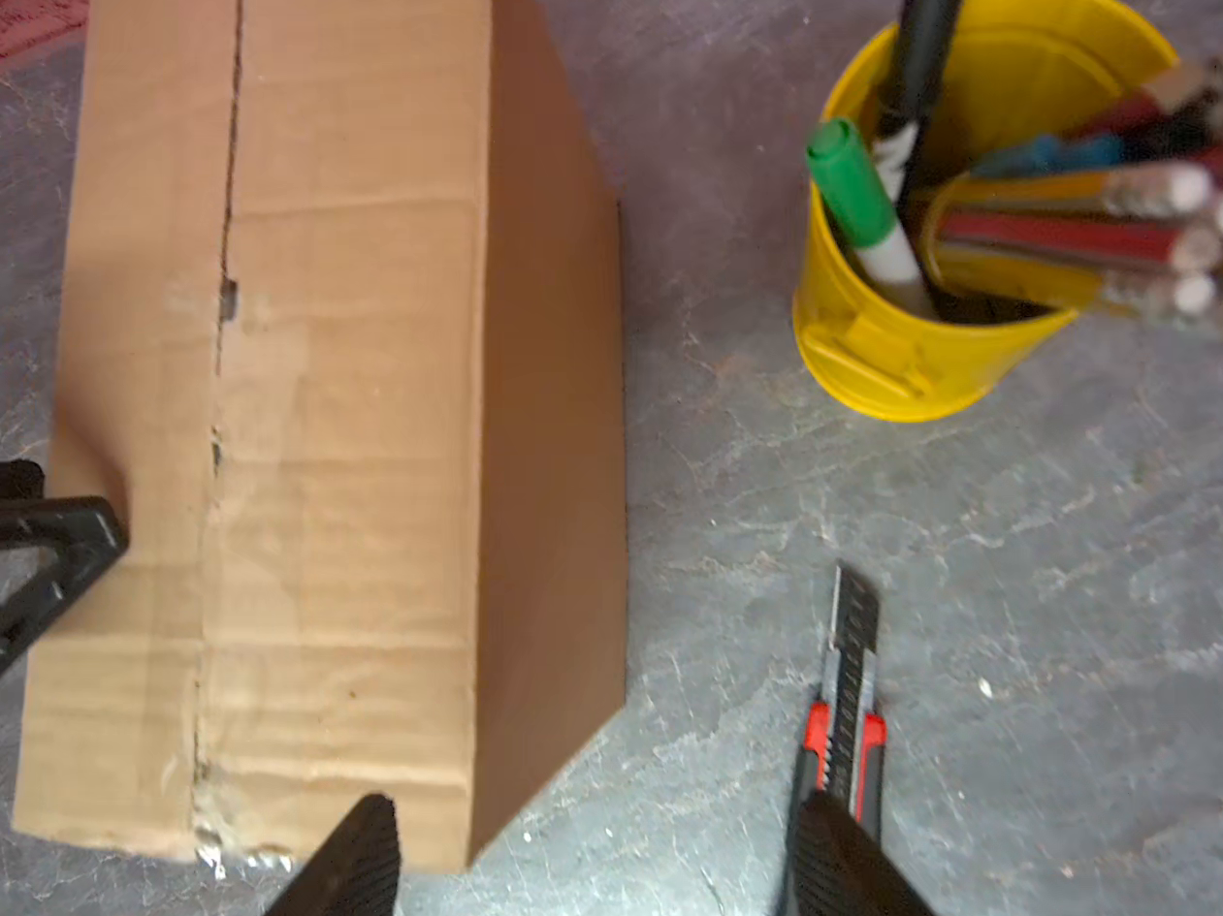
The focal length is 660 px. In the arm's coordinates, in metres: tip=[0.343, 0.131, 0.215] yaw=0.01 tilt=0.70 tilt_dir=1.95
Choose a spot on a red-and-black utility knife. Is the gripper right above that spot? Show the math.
Red-and-black utility knife: pixel (846, 735)
Where the gripper would land: (716, 668)
Gap right in the picture ≈ 0.051 m
Gap up in the picture ≈ -0.023 m
Picture right, in the arm's axes = (cos(yaw), sin(yaw)) = (cos(0.01), sin(0.01)) = (1.000, 0.010)
Picture up, in the arm's axes = (-sin(yaw), cos(yaw)) = (-0.010, 1.000)
Move = gap right × picture right + gap up × picture up = 0.051 × (1.000, 0.010) + (-0.023) × (-0.010, 1.000) = (0.051, -0.022) m
Goal = tip + move = (0.343, 0.131) + (0.051, -0.022) = (0.394, 0.109) m
Distance to move = √(0.051² + (-0.022)²) = 0.056 m
Lined up (within 0.02 m)? 0.056 ≥ 0.02, so no
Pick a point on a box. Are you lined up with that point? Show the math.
Box: pixel (341, 375)
Where the gripper would land: (716, 668)
Gap right in the picture ≈ -0.067 m
Gap up in the picture ≈ 0.079 m
Picture right, in the arm's axes = (cos(yaw), sin(yaw)) = (cos(0.01), sin(0.01)) = (1.000, 0.010)
Picture up, in the arm's axes = (-sin(yaw), cos(yaw)) = (-0.010, 1.000)
Move = gap right × picture right + gap up × picture up = -0.067 × (1.000, 0.010) + 0.079 × (-0.010, 1.000) = (-0.068, 0.078) m
Goal = tip + move = (0.343, 0.131) + (-0.068, 0.078) = (0.275, 0.209) m
Distance to move = √((-0.068)² + 0.078²) = 0.103 m
Lined up (within 0.02 m)? 0.103 ≥ 0.02, so no
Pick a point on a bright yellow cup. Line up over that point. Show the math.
Bright yellow cup: pixel (1053, 48)
Where the gripper would land: (716, 668)
Gap right in the picture ≈ 0.114 m
Gap up in the picture ≈ 0.177 m
Picture right, in the arm's axes = (cos(yaw), sin(yaw)) = (cos(0.01), sin(0.01)) = (1.000, 0.010)
Picture up, in the arm's axes = (-sin(yaw), cos(yaw)) = (-0.010, 1.000)
Move = gap right × picture right + gap up × picture up = 0.114 × (1.000, 0.010) + 0.177 × (-0.010, 1.000) = (0.112, 0.178) m
Goal = tip + move = (0.343, 0.131) + (0.112, 0.178) = (0.455, 0.309) m
Distance to move = √(0.112² + 0.178²) = 0.210 m
Lined up already (within 0.02 m)? 0.210 ≥ 0.02, so no
